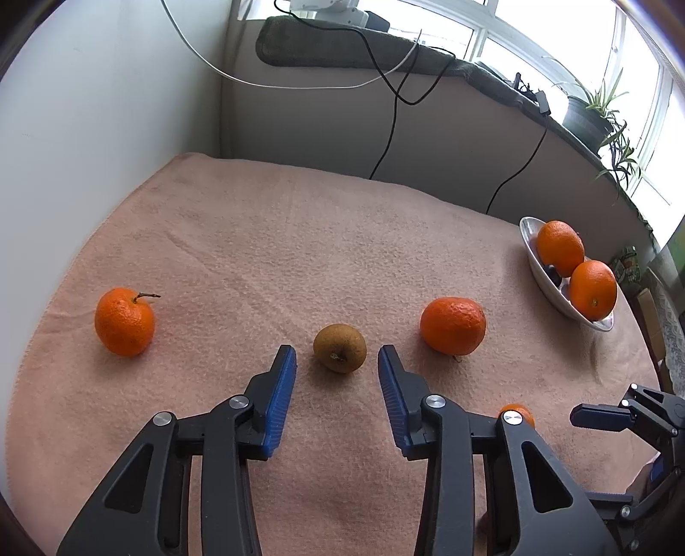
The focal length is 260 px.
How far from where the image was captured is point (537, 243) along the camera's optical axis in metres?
0.253

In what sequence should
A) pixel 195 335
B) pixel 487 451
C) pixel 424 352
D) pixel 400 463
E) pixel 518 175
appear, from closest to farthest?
pixel 487 451 → pixel 400 463 → pixel 195 335 → pixel 424 352 → pixel 518 175

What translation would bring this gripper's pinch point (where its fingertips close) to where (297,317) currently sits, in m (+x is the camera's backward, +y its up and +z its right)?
(-0.019, 0.016, -0.023)

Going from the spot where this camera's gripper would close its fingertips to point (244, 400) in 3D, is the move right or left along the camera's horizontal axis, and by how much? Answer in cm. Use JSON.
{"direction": "left", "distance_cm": 3.1}

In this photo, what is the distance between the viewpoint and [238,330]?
136mm

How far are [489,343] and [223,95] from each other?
47.0cm

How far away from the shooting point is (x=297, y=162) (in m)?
0.398

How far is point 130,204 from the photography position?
176 mm

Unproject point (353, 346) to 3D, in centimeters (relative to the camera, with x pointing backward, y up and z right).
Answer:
(-12.5, -3.0, 0.8)

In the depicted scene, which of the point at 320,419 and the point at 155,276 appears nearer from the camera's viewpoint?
the point at 320,419

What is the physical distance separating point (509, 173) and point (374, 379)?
47.0cm

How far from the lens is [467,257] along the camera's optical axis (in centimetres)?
22.6

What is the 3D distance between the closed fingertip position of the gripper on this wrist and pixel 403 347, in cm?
4.5

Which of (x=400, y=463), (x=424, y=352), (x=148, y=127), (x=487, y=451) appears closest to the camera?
(x=487, y=451)

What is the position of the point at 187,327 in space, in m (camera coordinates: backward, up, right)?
(-0.129, -0.024, -0.084)

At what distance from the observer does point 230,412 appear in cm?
7.1

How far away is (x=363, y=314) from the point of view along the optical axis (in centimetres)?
16.1

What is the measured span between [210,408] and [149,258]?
116mm

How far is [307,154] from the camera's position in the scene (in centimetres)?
38.7

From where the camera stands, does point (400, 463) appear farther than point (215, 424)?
Yes

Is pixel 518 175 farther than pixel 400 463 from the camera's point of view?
Yes

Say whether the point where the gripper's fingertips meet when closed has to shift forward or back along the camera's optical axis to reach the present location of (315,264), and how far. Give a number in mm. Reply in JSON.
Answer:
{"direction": "forward", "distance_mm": 50}

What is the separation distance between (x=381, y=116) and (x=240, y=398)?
40.0 centimetres

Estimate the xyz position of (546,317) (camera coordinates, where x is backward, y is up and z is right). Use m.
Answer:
(-0.199, -0.032, 0.207)

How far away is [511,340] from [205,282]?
8.89 inches

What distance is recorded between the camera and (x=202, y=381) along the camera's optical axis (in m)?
0.113

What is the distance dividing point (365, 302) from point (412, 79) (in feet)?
1.130
